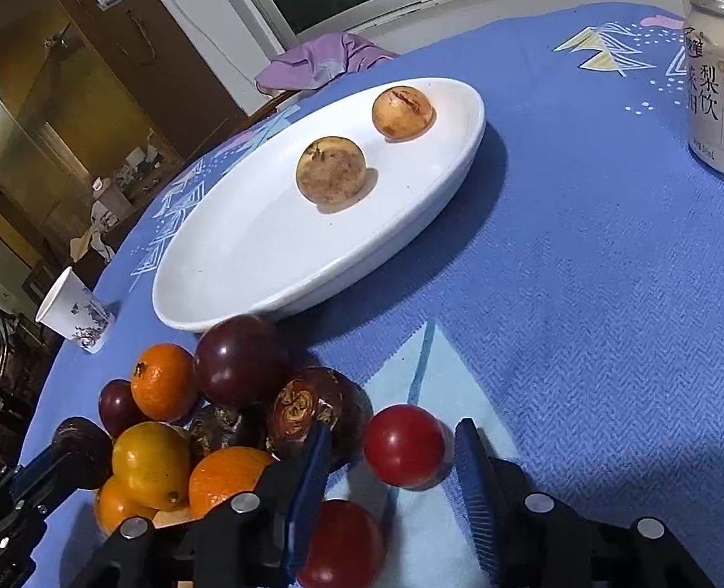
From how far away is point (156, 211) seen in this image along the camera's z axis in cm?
56.4

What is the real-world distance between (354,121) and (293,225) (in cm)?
12.4

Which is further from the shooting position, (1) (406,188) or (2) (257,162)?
(2) (257,162)

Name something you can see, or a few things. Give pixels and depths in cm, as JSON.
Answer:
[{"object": "red cherry tomato", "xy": [405, 453], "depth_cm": 10.7}]

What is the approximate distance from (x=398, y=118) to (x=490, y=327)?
0.173 m

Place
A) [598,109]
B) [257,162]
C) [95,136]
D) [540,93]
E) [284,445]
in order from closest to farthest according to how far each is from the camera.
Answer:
[284,445], [598,109], [540,93], [257,162], [95,136]

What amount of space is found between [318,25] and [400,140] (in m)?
1.319

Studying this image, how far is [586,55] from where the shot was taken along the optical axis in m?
0.246

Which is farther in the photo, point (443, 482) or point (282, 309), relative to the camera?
point (282, 309)

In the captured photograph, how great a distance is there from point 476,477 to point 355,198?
194mm

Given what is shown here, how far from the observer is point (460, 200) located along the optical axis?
203mm

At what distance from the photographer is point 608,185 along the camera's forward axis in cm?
16.1

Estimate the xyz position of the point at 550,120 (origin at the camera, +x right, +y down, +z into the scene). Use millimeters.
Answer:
(121, -119, 216)

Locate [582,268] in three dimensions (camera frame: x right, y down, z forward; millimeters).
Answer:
(90, -12, 140)

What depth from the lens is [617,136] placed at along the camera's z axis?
0.180 metres

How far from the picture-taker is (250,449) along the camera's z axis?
123 mm

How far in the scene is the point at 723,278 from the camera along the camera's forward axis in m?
0.101

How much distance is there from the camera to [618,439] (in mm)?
94
